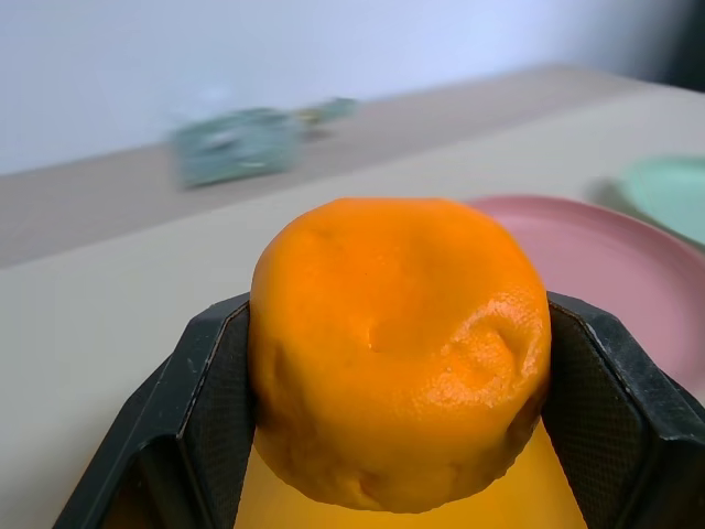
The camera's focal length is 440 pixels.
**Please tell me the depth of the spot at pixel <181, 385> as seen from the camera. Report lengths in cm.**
6.3cm

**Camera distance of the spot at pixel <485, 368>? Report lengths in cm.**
7.1cm

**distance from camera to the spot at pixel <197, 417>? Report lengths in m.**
0.061m

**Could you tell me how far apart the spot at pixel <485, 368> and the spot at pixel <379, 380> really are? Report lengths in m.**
0.018m

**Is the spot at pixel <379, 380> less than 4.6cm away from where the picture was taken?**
No

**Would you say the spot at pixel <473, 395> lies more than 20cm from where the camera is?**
No

